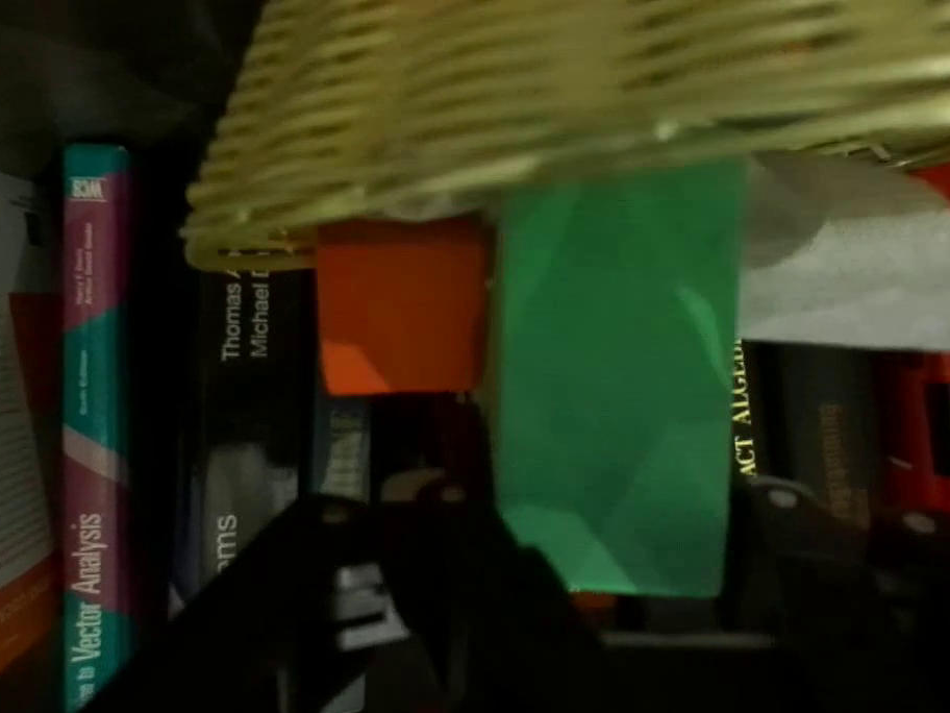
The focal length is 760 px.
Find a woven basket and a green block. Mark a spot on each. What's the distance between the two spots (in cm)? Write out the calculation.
Woven basket: pixel (414, 100), depth ≈ 11.7 cm
Green block: pixel (617, 243), depth ≈ 12.5 cm
Difference across the image ≈ 3.9 cm
Depth difference = 12.5 − 11.7 = 0.8 cm
Straight-line distance = √(difference across the image² + depth difference²) = √(3.9² + 0.8²) = 4.0 cm
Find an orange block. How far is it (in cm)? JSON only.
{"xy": [399, 269], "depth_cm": 16.0}
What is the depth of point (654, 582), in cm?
13.3
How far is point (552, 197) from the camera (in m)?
0.126
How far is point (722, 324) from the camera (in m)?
0.126
